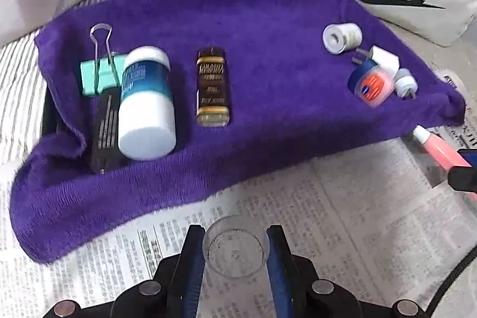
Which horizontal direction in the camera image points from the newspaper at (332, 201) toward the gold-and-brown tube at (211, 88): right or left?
left
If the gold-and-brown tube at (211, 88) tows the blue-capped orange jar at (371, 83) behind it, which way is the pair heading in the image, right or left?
left
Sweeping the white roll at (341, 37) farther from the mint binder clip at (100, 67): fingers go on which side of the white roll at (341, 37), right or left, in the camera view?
left
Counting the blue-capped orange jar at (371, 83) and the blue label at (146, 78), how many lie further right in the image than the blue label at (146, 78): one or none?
one
